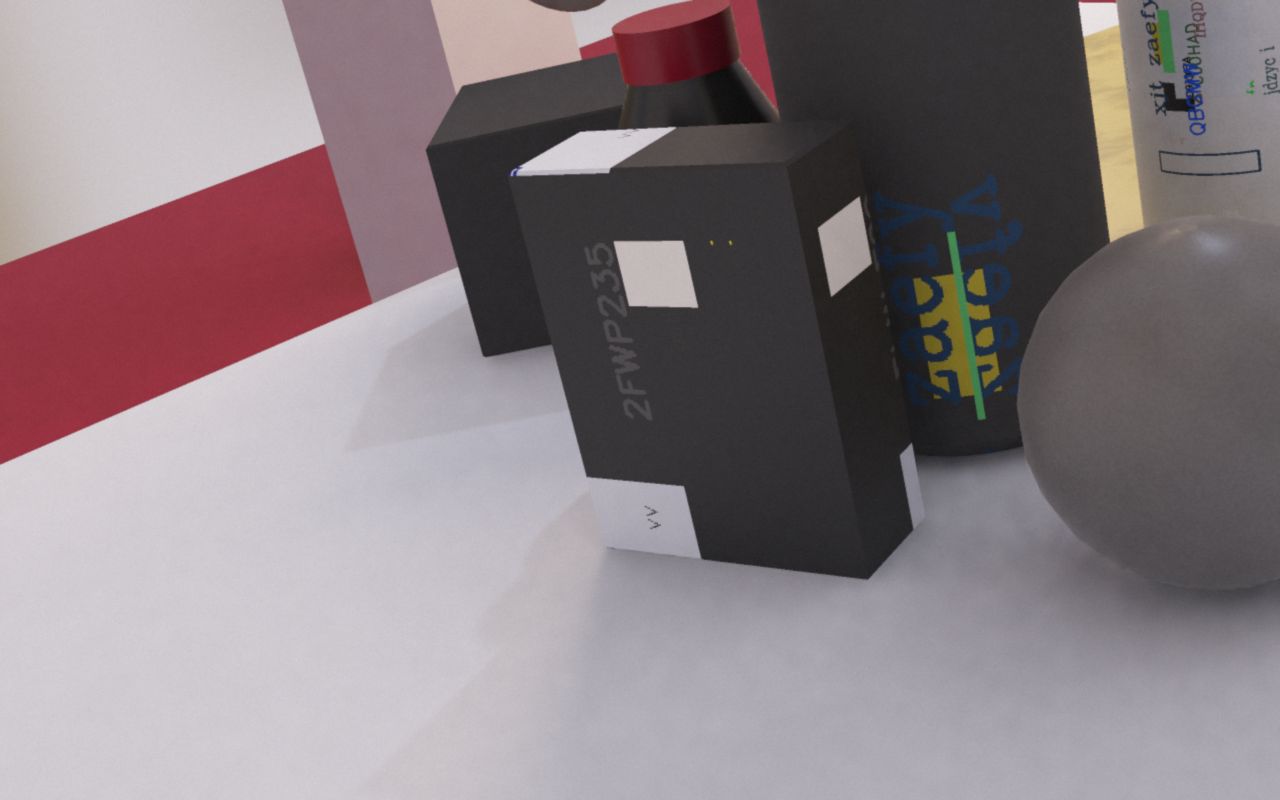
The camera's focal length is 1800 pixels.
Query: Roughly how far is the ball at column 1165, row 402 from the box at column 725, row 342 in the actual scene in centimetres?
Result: 9.8 cm
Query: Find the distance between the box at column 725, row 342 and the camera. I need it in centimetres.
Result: 37.8 cm
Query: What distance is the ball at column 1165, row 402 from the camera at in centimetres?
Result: 31.5 cm
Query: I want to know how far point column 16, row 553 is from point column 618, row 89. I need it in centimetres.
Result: 22.2 cm
